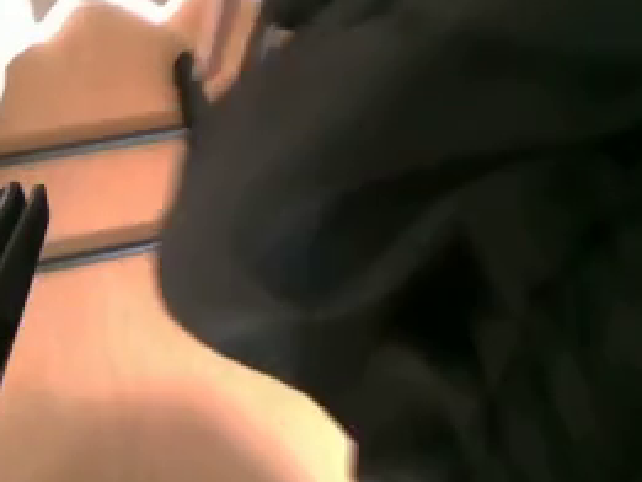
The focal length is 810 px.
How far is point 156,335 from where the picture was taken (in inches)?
45.11

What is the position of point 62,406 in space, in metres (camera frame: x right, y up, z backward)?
(-0.361, -0.230, -1.094)

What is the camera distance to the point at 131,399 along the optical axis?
3.674 ft

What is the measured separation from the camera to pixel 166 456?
1115mm

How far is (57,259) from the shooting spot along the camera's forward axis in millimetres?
1122

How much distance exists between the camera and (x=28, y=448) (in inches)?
42.25

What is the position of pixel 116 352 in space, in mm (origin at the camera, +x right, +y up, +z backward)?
(-293, -158, -1127)

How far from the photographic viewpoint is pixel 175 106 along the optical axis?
47.46 inches

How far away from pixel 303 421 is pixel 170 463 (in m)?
0.199

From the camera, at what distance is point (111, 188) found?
1155 mm

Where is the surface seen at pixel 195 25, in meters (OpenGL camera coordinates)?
(-0.200, 0.338, -1.246)

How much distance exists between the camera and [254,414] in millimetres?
1157

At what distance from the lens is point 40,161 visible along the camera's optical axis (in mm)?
1137
